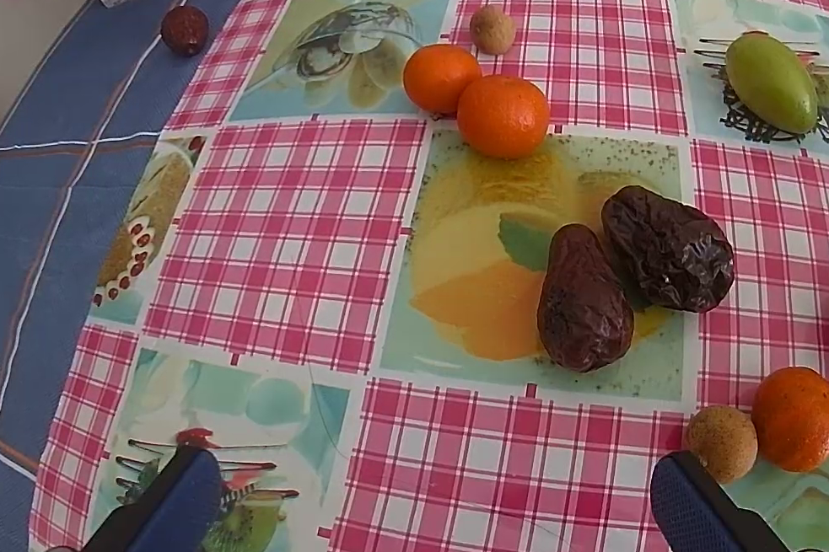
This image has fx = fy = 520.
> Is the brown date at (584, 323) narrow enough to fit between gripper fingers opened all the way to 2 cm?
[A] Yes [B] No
[B] No
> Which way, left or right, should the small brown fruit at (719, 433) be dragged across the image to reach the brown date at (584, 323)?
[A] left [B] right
[A] left
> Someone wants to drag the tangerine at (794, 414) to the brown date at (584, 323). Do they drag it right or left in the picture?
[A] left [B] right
[A] left
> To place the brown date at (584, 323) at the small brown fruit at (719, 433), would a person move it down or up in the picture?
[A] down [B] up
[A] down
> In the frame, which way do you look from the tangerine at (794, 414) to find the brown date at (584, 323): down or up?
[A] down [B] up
[B] up
